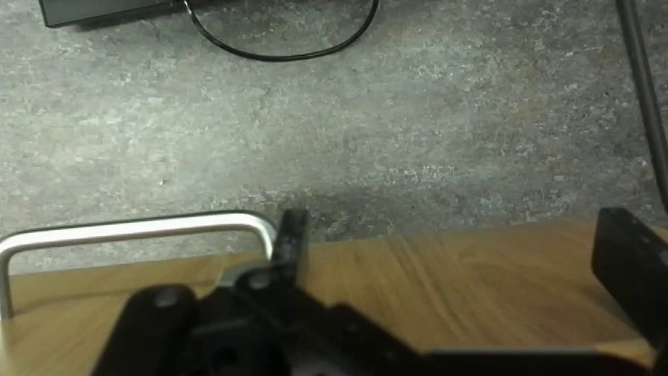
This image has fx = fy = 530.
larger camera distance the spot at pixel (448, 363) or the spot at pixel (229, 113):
the spot at pixel (229, 113)
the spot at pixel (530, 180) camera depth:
95.1 centimetres
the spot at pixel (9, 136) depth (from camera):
96.6 centimetres
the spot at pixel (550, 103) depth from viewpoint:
93.5 centimetres
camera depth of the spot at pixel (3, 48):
94.6 centimetres
